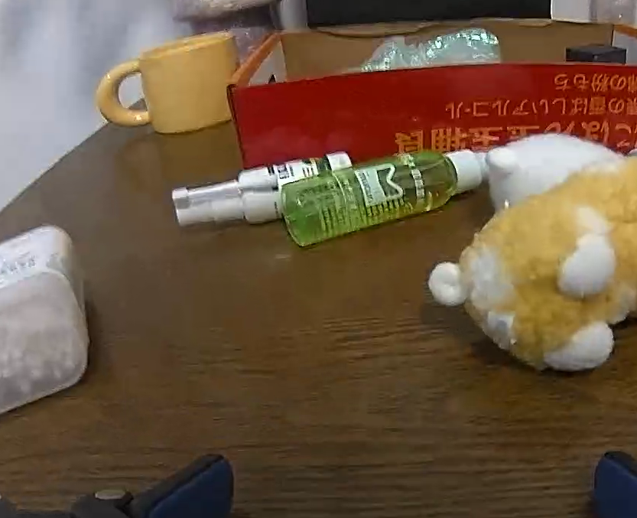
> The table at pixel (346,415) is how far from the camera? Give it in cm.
18.0
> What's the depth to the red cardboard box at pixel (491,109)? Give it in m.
0.305
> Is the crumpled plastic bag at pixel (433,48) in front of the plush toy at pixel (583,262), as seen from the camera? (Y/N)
N
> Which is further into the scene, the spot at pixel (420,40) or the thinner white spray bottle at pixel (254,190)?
spot at pixel (420,40)
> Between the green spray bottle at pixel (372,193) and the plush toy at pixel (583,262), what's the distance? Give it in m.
0.132
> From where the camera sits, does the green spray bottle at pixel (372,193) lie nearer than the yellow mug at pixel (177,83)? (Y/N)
Y
